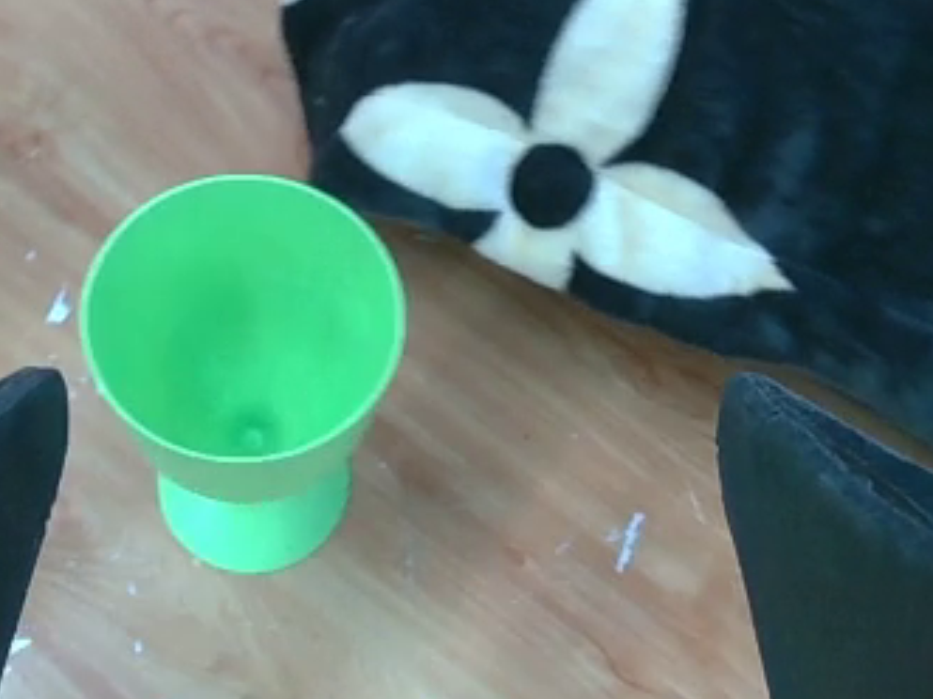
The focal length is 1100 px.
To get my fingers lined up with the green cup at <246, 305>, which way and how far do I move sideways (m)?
left 0.05 meters
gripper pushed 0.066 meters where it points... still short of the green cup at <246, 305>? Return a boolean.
true
